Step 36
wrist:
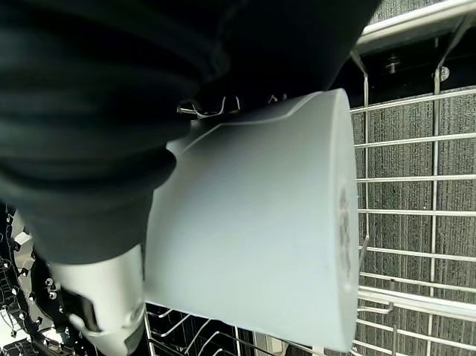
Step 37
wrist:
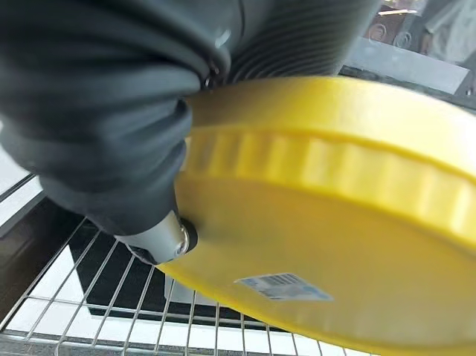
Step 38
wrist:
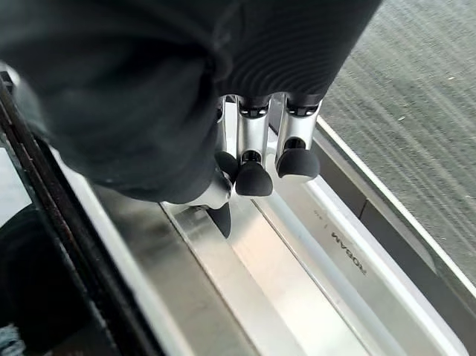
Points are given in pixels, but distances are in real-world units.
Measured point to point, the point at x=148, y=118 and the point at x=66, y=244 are 8.7 centimetres apart.
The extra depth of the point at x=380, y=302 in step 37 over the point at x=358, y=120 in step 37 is 6.6 centimetres.
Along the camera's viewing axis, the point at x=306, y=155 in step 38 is 12.5 centimetres out.
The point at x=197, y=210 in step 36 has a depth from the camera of 8.7 centimetres.
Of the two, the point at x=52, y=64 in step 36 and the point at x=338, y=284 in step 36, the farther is the point at x=338, y=284 in step 36.
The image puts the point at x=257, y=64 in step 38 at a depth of 6.2 centimetres.
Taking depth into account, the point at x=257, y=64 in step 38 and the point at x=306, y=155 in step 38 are 7.4 centimetres apart.
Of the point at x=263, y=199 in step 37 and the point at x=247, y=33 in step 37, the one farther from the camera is the point at x=263, y=199 in step 37.
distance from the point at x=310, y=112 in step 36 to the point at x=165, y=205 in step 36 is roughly 6.3 centimetres
